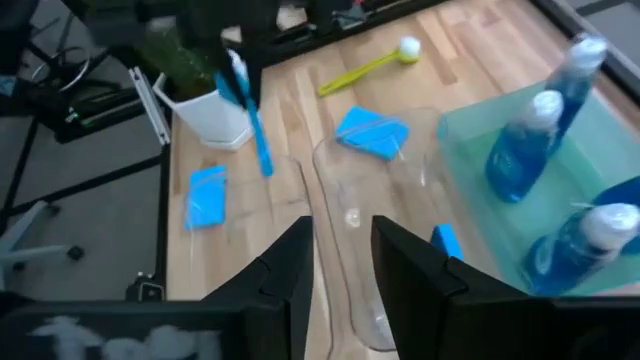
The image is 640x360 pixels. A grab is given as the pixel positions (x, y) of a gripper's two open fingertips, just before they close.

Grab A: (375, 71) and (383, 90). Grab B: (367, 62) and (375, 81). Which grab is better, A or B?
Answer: B

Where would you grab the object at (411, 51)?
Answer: [[362, 63], [399, 70]]

